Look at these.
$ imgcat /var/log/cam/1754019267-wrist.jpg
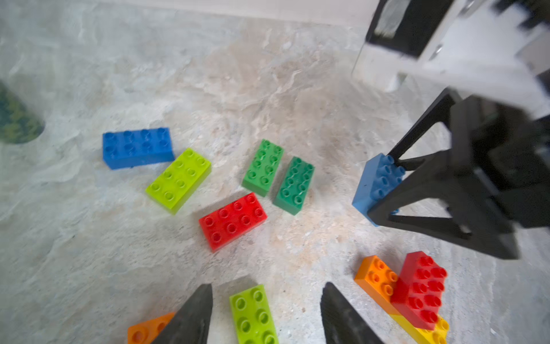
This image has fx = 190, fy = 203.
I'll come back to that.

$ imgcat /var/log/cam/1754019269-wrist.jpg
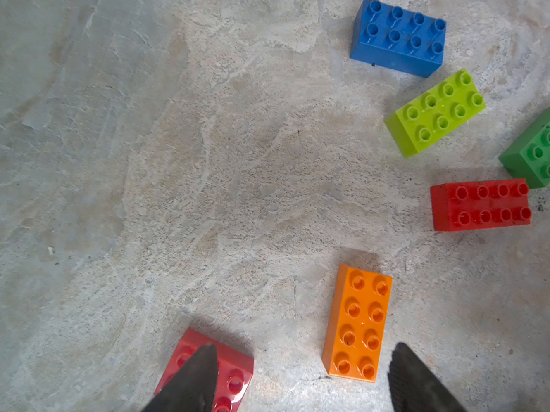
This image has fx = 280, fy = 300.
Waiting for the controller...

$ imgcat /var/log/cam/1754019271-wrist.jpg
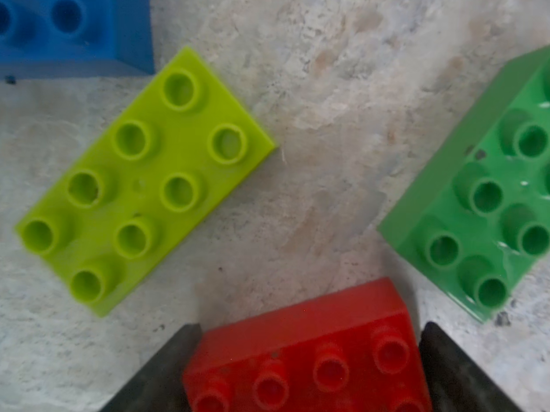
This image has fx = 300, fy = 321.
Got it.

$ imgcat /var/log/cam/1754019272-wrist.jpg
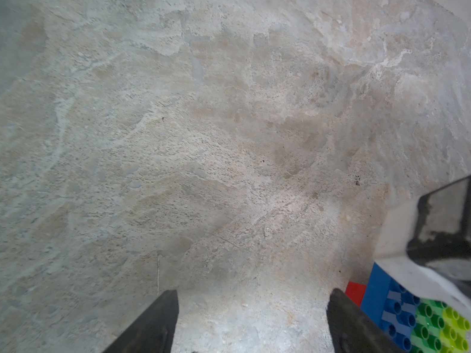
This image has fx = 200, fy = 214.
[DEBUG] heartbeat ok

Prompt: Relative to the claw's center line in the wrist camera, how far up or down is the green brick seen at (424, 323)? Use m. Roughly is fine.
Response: 0.05 m down in the tool frame.

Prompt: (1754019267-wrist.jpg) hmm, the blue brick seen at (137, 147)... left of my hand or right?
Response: I'm going with left.

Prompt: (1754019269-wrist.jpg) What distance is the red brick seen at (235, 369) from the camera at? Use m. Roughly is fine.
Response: About 0.16 m.

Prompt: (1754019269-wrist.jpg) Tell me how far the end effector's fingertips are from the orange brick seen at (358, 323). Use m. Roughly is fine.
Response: 0.09 m in a straight line.

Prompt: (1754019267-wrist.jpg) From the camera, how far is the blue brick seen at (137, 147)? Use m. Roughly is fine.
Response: Close to 0.20 m.

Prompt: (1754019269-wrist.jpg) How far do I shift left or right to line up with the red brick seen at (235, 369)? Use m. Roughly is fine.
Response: Should be 0.04 m left.

